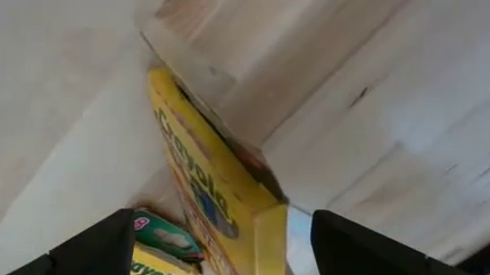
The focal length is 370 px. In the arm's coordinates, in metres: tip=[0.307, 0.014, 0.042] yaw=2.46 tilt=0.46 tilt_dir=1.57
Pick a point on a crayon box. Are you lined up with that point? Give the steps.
Crayon box: pixel (216, 222)
Where the gripper would land: (226, 223)
Offset right in the picture ~ 0.000 m
Offset up in the picture ~ -0.010 m
Picture right, in the arm's axes = (cos(yaw), sin(yaw)) = (cos(2.46), sin(2.46)) = (-0.777, 0.630)
Picture up, in the arm's axes = (-sin(yaw), cos(yaw)) = (-0.630, -0.777)
Move = offset right * picture right + offset up * picture up = 0.000 * (-0.777, 0.630) + (-0.010) * (-0.630, -0.777) = (0.006, 0.008) m
Target = tip + move = (0.307, 0.014) + (0.006, 0.008) = (0.313, 0.022) m
Length of the move = sqrt(0.006**2 + 0.008**2) = 0.010 m
Lined up (within 0.02 m)? 0.010 < 0.02, so yes
